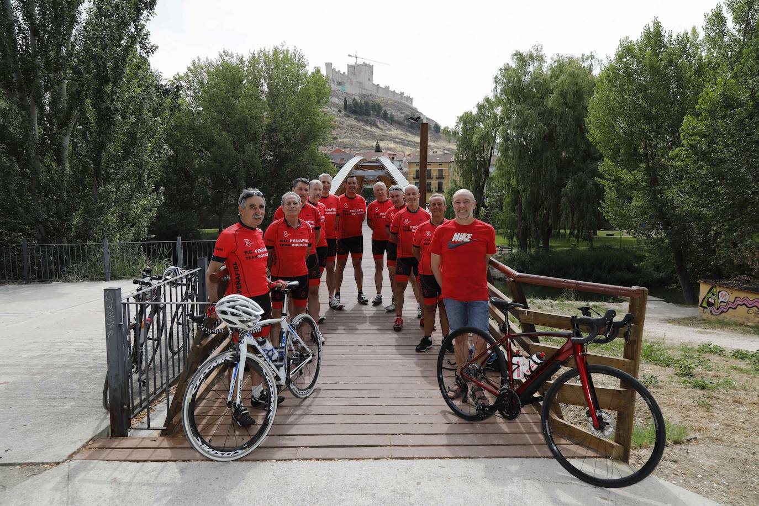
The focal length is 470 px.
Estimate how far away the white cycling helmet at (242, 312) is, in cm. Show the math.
Edges: (214, 311), (264, 311)
Physical span: about 33.0 cm
Span in pixels = 264 - 214 = 50 px
Depth = focal length * physical span / span in pixels = 470 * 33.0 / 50 = 310.2 cm
